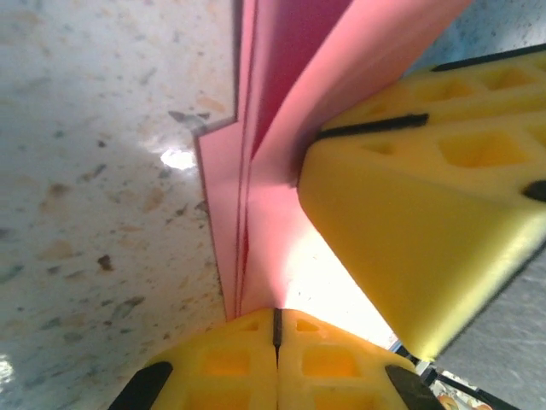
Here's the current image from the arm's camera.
Give the straight-line distance between the pink paper sheet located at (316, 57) and the tool tip.
[1] 15.2 cm [2] 7.0 cm
=> [2] 7.0 cm
